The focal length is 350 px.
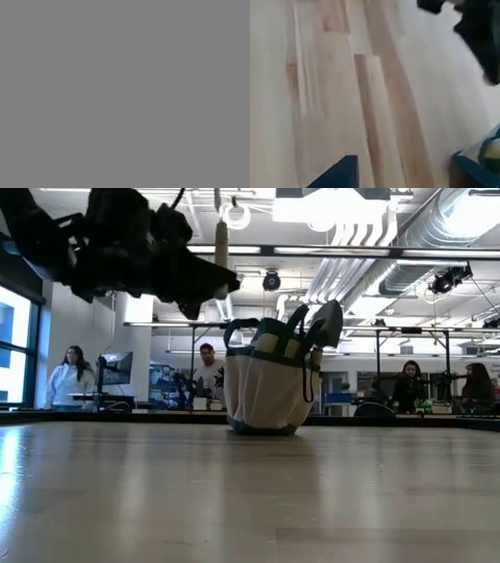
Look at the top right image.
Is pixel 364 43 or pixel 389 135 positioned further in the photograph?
pixel 364 43

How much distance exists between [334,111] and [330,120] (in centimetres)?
1.5

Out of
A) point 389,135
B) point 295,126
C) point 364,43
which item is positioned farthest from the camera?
point 364,43

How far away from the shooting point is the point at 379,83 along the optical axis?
53.9 centimetres

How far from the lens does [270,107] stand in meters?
0.454

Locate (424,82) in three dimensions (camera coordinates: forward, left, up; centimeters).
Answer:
(57.2, -8.0, 1.8)

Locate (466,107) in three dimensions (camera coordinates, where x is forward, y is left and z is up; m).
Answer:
(0.575, -0.152, -0.023)

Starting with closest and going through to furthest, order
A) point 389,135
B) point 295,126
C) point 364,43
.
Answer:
1. point 295,126
2. point 389,135
3. point 364,43

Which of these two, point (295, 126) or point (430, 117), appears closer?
point (295, 126)

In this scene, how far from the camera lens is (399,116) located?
0.518 meters

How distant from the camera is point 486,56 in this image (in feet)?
1.172

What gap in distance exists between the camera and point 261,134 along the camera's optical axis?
430 millimetres

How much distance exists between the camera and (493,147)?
1.320ft

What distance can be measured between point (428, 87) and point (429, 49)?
0.084 m

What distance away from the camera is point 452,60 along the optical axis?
623mm

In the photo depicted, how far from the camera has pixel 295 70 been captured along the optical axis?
0.497m

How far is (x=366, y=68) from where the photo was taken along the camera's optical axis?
0.545 meters

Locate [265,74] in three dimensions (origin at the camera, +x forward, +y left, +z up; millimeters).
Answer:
(477, 148, 25)

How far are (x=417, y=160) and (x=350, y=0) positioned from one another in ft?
0.986

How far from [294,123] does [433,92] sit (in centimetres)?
23.3

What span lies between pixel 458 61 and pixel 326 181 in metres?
0.571

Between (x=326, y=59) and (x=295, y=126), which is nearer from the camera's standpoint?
(x=295, y=126)

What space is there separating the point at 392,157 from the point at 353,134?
61mm
